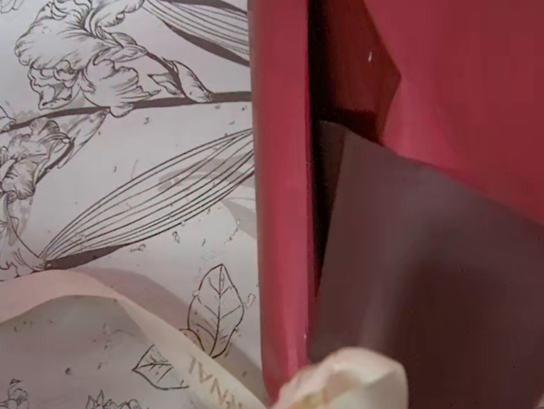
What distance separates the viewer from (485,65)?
0.132 meters

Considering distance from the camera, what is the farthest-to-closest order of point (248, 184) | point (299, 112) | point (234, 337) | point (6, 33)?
1. point (6, 33)
2. point (248, 184)
3. point (234, 337)
4. point (299, 112)

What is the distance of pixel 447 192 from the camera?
0.120m

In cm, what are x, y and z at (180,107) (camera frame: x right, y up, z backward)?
(-4.9, 4.8, -27.0)

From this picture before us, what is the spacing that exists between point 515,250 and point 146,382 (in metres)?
0.180

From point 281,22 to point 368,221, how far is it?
0.080 meters

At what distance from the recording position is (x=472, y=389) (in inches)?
4.78

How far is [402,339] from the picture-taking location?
0.411 ft

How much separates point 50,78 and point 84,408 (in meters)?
0.190

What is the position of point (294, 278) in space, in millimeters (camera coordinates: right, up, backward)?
(8, -23, -159)

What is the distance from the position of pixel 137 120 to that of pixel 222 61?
5.7cm

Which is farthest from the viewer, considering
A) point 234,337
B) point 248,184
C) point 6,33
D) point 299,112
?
point 6,33

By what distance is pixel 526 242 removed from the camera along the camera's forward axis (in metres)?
0.117

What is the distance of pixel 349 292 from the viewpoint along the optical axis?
5.34 inches

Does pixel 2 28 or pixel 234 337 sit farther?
pixel 2 28

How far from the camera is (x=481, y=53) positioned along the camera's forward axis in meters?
0.132

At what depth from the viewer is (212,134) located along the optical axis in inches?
10.11

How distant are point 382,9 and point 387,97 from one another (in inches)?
0.89

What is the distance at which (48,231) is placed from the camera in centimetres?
28.1

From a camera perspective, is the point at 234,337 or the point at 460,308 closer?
the point at 460,308

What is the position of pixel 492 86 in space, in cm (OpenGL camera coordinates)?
(6.1, 3.0, -13.2)

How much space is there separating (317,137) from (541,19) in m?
0.075

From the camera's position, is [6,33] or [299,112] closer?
[299,112]
